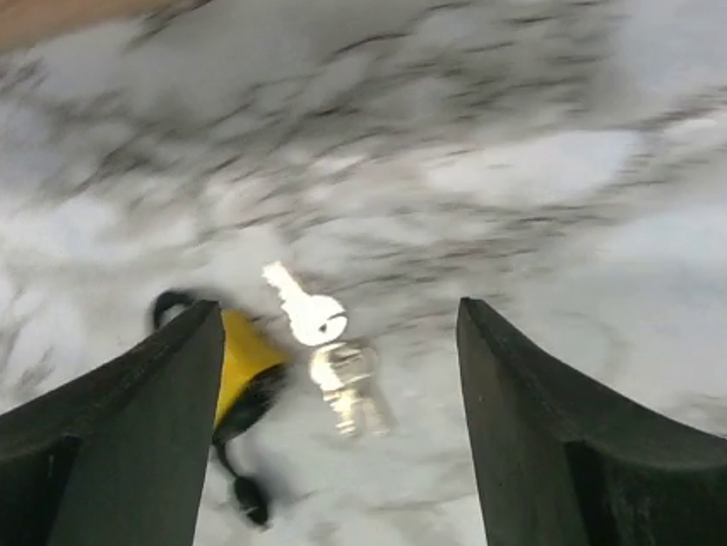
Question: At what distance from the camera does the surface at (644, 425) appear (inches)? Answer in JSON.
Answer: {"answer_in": 3.2}

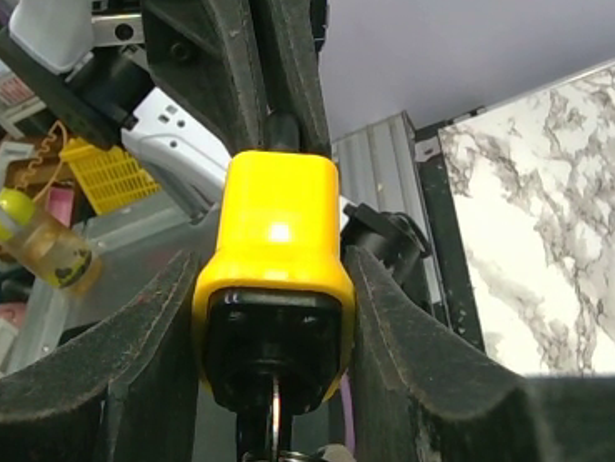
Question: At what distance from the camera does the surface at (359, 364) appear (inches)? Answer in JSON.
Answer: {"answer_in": 4.8}

